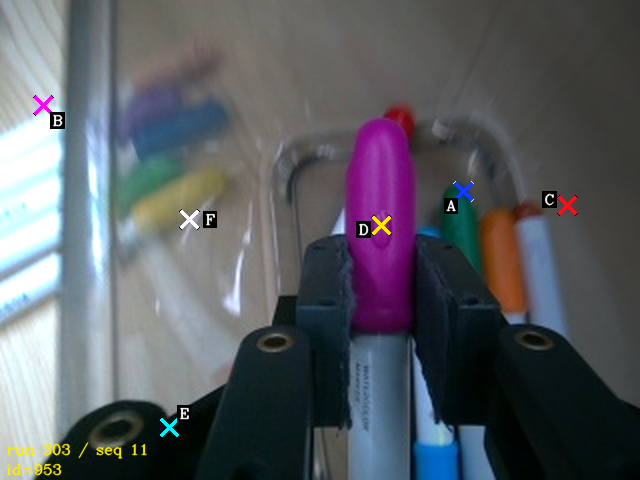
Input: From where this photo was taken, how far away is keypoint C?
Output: Roughly 21 centimetres from the viewpoint.
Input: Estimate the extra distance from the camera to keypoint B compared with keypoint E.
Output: 17 centimetres farther.
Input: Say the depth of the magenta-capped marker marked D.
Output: I'd estimate 10 centimetres.
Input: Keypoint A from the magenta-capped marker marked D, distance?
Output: About 10 centimetres apart.
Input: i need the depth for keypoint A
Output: The camera is 19 centimetres from keypoint A.
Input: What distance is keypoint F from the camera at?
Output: Somewhere near 22 centimetres.
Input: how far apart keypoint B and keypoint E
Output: They're about 23 centimetres apart.
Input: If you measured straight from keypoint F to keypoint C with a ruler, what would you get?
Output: Somewhere around 19 centimetres.
